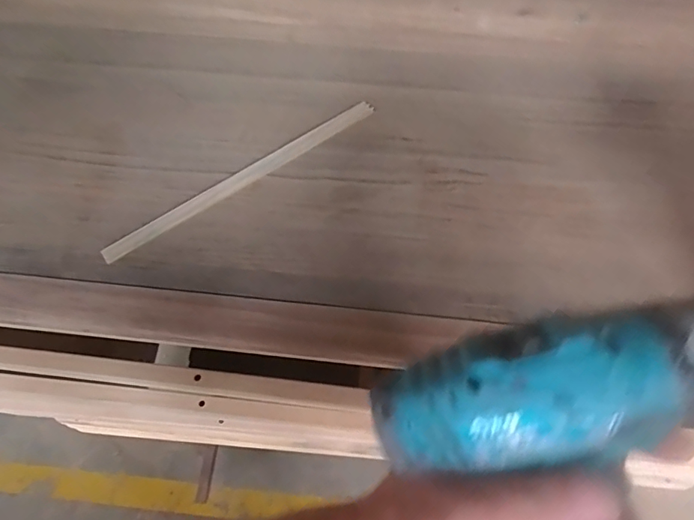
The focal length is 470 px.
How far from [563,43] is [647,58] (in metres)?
0.098

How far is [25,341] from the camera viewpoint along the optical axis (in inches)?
20.86

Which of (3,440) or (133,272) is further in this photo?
(3,440)

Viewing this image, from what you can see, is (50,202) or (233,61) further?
(233,61)

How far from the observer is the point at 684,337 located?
0.173 m

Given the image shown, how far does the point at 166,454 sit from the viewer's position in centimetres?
134.4

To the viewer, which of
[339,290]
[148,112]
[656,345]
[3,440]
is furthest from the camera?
[3,440]

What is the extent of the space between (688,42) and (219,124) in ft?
1.778

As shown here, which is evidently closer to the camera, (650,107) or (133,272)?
(133,272)

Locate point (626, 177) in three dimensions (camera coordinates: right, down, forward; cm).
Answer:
(29.4, -8.6, 49.5)

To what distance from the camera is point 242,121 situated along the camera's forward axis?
0.532 metres

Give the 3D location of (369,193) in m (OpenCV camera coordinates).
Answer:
(0.023, -0.069, 0.492)

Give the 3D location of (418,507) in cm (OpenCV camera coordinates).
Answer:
(3.2, 11.2, 21.3)

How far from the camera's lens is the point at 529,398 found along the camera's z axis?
7.17 inches

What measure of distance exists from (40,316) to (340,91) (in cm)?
38.4

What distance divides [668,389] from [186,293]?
1.252ft

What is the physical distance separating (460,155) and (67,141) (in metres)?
0.432

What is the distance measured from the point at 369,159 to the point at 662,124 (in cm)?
32.0

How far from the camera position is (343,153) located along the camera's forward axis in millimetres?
508

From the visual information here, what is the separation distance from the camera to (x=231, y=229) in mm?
473

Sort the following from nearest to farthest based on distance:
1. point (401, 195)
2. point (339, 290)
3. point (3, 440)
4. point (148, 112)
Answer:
point (339, 290) < point (401, 195) < point (148, 112) < point (3, 440)

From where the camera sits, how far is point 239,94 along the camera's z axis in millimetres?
561

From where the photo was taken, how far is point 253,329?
16.95 inches
